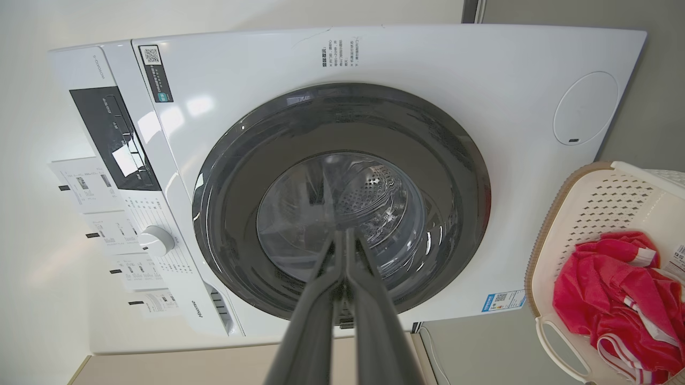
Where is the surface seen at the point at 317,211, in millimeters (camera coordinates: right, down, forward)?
(-47, 40, 499)

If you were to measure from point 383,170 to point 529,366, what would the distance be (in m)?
0.703

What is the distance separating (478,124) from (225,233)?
42.7 cm

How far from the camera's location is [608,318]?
0.371m

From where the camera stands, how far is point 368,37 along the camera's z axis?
0.327 metres

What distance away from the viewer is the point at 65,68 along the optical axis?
323mm

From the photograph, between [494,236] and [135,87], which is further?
[494,236]

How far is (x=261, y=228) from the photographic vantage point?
46.8 cm

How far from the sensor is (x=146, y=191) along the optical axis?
420mm

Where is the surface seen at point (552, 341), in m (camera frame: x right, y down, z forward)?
(0.349, 0.251, 0.419)

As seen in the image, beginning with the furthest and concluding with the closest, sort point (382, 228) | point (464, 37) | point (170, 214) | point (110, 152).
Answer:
1. point (382, 228)
2. point (170, 214)
3. point (110, 152)
4. point (464, 37)

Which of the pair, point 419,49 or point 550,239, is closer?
point 419,49

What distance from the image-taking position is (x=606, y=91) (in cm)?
37.4

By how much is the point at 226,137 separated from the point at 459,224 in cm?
39.1

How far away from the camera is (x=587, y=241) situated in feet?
1.375

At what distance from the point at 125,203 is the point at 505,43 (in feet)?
2.034

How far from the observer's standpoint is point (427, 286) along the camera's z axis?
524 mm

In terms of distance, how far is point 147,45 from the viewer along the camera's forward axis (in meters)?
0.314

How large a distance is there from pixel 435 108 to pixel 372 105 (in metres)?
0.082

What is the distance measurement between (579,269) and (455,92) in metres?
0.352

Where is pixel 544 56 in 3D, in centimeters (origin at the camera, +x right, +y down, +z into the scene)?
(27.4, -18.0, 34.4)

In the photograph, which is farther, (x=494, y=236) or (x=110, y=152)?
(x=494, y=236)

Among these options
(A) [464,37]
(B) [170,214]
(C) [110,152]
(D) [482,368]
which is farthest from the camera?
(D) [482,368]
